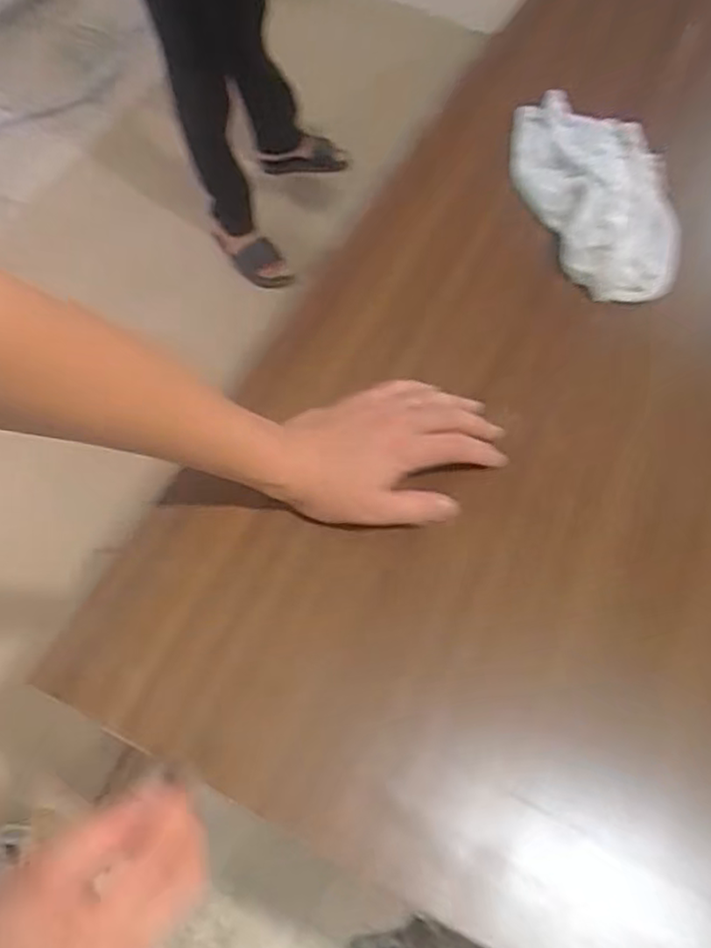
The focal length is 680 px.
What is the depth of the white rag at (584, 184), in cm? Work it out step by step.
Endpoints: (545, 91), (663, 297)
Physical span ≈ 23.0 cm
Apparent span = √((663 - 545)² + (297 - 91)²) = 237 px
Distance from the camera = focal length · physical span / apparent span = 680 · 23.0 / 237 = 66.0 cm
